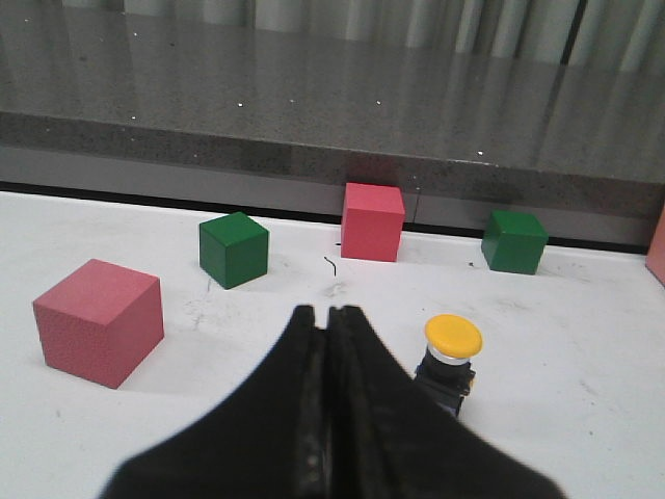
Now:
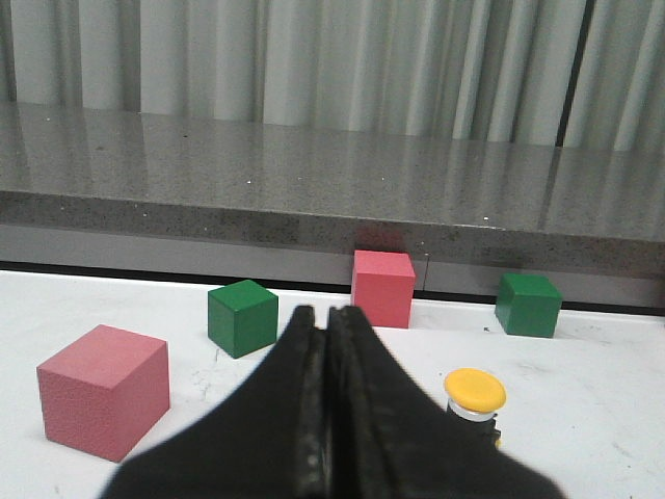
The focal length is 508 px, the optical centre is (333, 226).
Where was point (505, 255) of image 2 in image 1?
[496, 191]
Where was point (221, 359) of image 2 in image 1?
[213, 289]
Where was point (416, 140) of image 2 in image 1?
[415, 54]
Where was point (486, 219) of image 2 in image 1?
[480, 154]
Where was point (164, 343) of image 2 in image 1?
[156, 279]
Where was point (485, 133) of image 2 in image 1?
[490, 45]
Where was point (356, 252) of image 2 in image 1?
[348, 184]
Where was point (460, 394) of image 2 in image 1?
[440, 341]
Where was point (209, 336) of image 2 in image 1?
[201, 266]
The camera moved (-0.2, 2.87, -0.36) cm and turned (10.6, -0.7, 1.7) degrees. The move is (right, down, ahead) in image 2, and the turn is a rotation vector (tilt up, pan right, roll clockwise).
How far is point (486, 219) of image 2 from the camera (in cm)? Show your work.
In image 1: (480, 154)
Lens distortion: small
Without the rotation = (480, 154) rotated by (-10.6, 0.7, -1.7) degrees = (484, 244)
Disparity in y = 244 - 219 = 25 px
Pixels from centre = 244 - 226 = 18 px
Depth = (focal length * move down - pixels from centre * move ahead) / disparity = (508 * 2.87 - 18 * (-0.36)) / 25 = (1457.96 - (-6.48)) / 25 = 1464.44 / 25 = 58.6 cm
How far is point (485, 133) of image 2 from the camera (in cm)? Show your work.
In image 1: (490, 45)
Lens distortion: small
Without the rotation = (490, 45) rotated by (-10.6, 0.7, -1.7) degrees = (485, 141)
Disparity in y = 141 - 133 = 8 px, too small to triangulate
Depth by eye ~ 117.1 cm
